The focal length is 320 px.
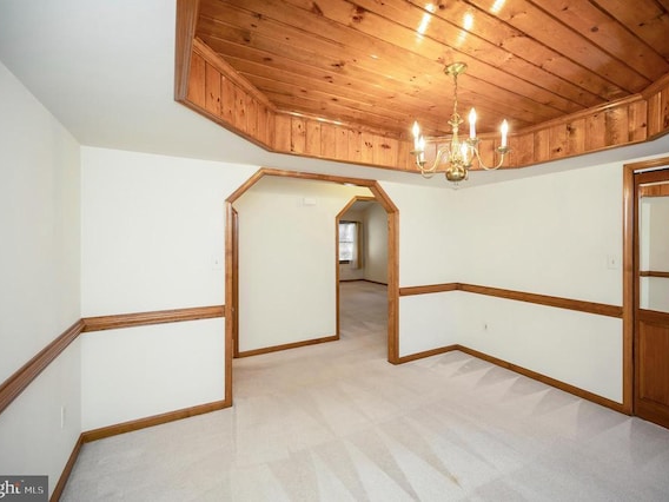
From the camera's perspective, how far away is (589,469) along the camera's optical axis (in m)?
1.95

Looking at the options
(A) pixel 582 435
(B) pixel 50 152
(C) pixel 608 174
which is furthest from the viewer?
(C) pixel 608 174

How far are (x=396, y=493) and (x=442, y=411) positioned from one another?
3.44ft

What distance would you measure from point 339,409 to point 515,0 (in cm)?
291

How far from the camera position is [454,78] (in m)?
1.88

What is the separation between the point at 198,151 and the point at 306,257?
2340 mm

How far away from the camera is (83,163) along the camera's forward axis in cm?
239

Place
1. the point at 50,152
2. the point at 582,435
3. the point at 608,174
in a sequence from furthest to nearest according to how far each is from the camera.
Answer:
1. the point at 608,174
2. the point at 582,435
3. the point at 50,152

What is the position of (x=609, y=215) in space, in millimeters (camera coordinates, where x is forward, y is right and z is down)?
(2746, 2465, -323)

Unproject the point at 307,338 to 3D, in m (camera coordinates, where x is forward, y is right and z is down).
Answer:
(4.55, -0.37, 1.26)

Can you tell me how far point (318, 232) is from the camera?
467cm

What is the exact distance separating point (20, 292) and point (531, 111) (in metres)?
3.36

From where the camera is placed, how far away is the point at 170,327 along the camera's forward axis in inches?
105

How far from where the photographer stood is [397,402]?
285cm

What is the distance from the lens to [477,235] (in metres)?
4.04

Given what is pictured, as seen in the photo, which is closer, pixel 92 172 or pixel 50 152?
pixel 50 152

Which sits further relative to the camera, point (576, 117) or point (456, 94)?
point (576, 117)

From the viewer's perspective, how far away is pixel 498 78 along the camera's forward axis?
189 cm

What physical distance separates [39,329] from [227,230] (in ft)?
4.82

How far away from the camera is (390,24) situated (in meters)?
1.44

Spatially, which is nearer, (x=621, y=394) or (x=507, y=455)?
(x=507, y=455)

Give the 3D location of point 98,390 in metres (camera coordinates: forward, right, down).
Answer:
(2.43, -1.77, 1.05)

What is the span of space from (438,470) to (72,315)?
2.62m
